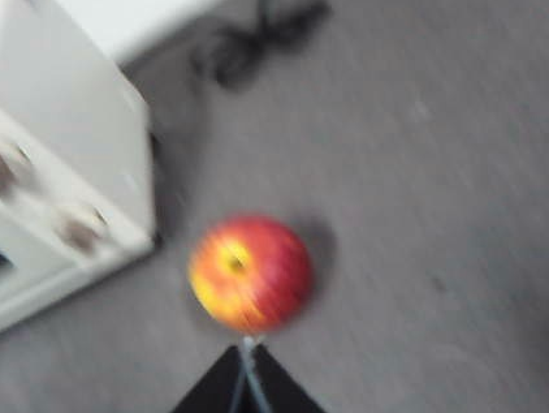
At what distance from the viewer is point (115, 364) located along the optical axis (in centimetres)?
43.5

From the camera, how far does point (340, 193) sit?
16.99 inches

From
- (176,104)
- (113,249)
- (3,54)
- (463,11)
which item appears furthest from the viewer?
(176,104)

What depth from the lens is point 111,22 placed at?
0.745 metres

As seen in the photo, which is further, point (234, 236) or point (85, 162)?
point (85, 162)

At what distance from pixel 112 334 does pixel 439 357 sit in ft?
0.845

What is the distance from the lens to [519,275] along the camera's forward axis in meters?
0.331

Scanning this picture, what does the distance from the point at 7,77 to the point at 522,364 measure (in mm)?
346

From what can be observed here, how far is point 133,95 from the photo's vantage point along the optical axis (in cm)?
57.5

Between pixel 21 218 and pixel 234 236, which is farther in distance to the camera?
pixel 21 218

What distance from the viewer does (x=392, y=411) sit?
317mm

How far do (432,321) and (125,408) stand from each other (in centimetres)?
22.2

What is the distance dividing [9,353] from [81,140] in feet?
0.708

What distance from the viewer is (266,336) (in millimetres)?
388

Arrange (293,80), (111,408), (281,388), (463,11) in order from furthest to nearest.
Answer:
(293,80), (463,11), (111,408), (281,388)

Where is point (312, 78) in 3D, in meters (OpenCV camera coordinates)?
(0.033, -0.112, 0.528)

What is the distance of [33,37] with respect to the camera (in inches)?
17.19

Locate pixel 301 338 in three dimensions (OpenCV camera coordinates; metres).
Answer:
(0.017, 0.085, 0.374)

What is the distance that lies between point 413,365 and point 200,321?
162mm

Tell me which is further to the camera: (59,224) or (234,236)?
(59,224)

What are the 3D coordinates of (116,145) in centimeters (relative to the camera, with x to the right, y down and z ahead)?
(-12.9, -5.0, 47.6)

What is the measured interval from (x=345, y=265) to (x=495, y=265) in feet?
0.308

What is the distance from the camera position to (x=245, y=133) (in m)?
0.529
